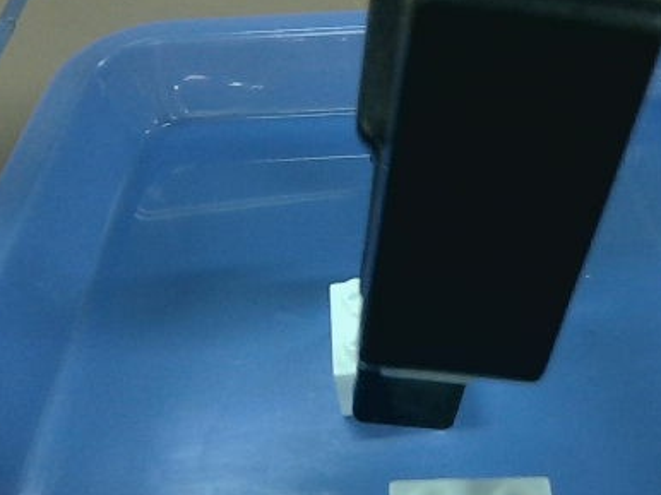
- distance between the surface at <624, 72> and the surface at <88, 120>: 236 millimetres
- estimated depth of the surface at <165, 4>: 401 millimetres
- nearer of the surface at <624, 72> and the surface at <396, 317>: the surface at <624, 72>
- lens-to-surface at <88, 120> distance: 291 millimetres
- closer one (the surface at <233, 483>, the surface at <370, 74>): the surface at <370, 74>
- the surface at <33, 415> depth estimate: 228 millimetres
